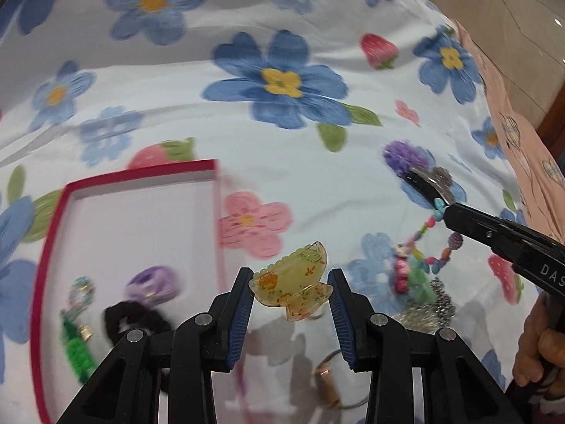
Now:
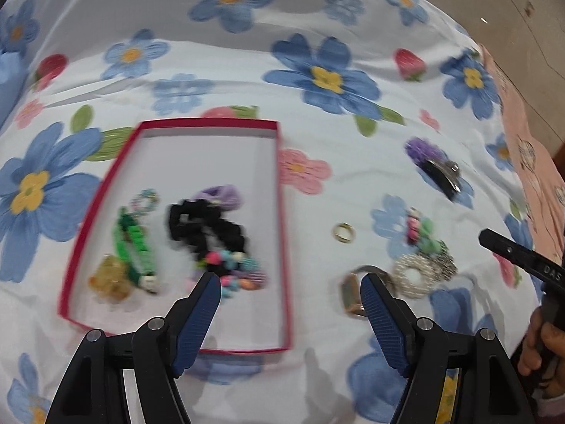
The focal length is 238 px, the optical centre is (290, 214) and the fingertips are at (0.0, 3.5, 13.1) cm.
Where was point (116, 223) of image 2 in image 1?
[59, 326]
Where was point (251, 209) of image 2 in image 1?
[192, 295]
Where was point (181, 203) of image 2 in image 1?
[116, 305]
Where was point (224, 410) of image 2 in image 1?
out of view
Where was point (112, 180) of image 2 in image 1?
[48, 266]
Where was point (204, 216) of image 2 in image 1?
[141, 316]
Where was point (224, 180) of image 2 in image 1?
[159, 257]
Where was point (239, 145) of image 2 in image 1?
[173, 199]
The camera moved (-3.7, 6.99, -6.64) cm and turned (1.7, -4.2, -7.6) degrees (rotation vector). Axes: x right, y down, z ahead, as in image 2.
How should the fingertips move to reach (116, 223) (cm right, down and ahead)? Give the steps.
In image 1: (59, 326)
Lens distortion: too large to triangulate
Estimated depth ≈ 19.8 cm
Right of the camera ≈ -18.0 cm
Down from the camera ≈ 1.0 cm
From the fingertips = (right, down, depth) - fingertips = (-18.0, 1.0, 19.8) - (0.0, 3.5, 13.1) = (-18.0, -2.5, 6.7) cm
Between the fingers? no
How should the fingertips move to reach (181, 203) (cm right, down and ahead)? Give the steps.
In image 1: (116, 305)
Lens distortion: too large to triangulate
Estimated depth ≈ 21.6 cm
Right of the camera ≈ -10.7 cm
Down from the camera ≈ -1.1 cm
From the fingertips = (right, down, depth) - fingertips = (-10.7, -1.1, 21.6) - (0.0, 3.5, 13.1) = (-10.7, -4.6, 8.5) cm
Between the fingers? no
